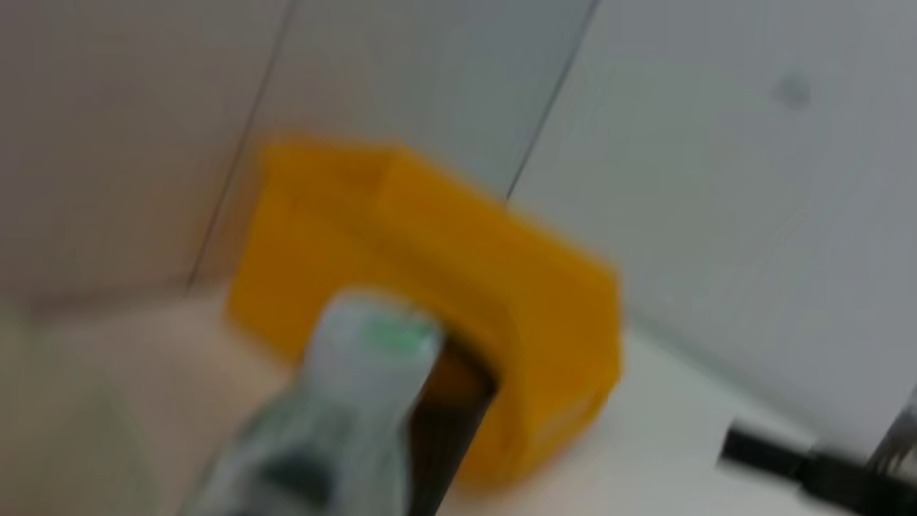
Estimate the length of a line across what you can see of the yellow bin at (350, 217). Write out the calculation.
Physical size ≈ 23.8 cm
Opposite edges: (257, 211), (597, 411)
Size in pixels = √((597 - 257)² + (411 - 211)²) = 394 px
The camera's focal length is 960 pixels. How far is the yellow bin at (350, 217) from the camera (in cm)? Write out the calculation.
Depth = focal length × physical size / size in pixels = 960 × 23.8 / 394 = 58.0 cm
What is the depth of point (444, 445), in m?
0.403
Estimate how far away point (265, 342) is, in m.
0.533
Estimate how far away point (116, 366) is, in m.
0.454
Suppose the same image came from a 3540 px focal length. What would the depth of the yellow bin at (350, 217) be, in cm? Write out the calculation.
Depth = focal length × physical size / size in pixels = 3540 × 23.8 / 394 = 213.8 cm
